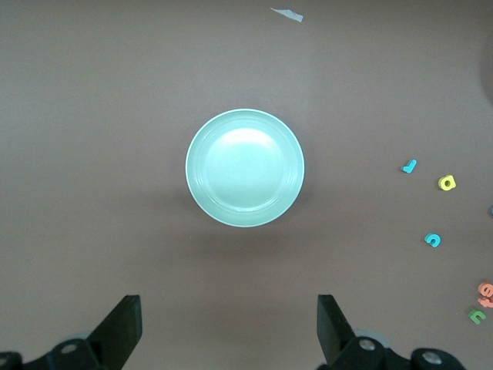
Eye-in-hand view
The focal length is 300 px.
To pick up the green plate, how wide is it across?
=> 0.195 metres.
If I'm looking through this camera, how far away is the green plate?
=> 0.515 metres.
